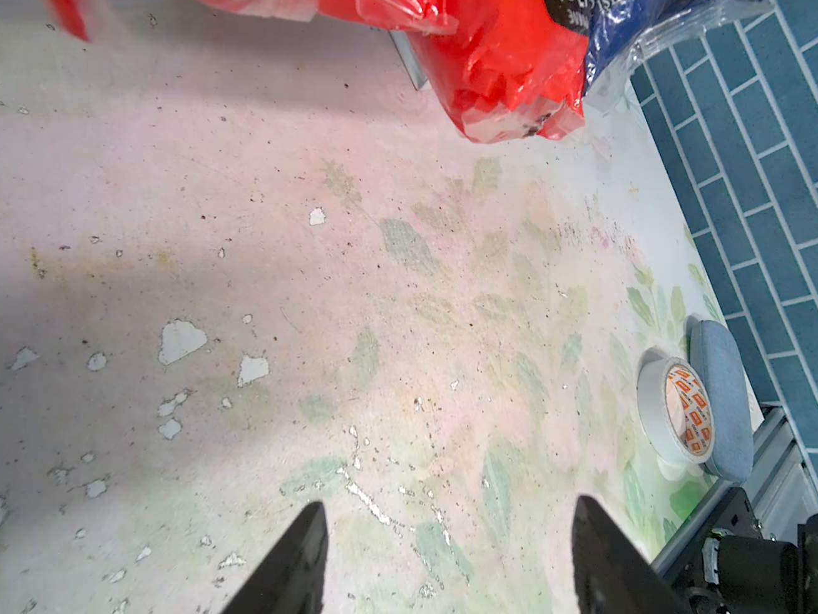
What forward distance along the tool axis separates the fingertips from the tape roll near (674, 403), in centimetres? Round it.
24

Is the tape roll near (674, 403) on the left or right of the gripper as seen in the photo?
right

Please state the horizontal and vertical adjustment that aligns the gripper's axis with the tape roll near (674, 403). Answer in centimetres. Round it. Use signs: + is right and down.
[22, 21]

